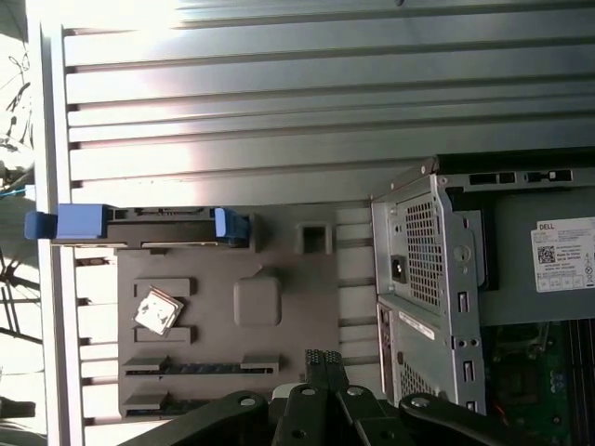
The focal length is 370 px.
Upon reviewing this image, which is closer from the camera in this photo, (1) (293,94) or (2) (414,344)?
(2) (414,344)

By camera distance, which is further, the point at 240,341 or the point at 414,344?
the point at 240,341

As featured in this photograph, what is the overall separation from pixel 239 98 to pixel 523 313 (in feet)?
1.03

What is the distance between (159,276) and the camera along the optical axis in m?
0.36

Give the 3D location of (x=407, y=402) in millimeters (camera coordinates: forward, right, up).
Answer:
(106, 32, -51)

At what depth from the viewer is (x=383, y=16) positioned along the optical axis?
1.267ft

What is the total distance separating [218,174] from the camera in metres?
0.38

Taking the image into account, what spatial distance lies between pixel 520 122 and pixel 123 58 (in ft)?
1.39

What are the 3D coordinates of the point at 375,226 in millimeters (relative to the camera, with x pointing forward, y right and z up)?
(369, 78, 2)

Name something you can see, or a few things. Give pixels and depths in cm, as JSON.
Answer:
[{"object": "grey holder plate", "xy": [279, 255], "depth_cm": 36.9}, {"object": "disk", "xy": [158, 228], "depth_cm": 21.8}, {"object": "small silver chip", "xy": [155, 311], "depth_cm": 34.9}]

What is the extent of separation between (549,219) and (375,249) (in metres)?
0.17

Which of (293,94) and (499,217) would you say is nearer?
(499,217)

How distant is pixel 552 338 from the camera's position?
35.8 cm

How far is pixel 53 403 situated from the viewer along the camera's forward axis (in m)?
0.36

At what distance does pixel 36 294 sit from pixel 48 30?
107.4 cm

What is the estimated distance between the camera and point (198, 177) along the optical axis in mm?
376

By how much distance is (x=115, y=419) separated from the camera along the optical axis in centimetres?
36.5

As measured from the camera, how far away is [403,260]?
1.056 ft
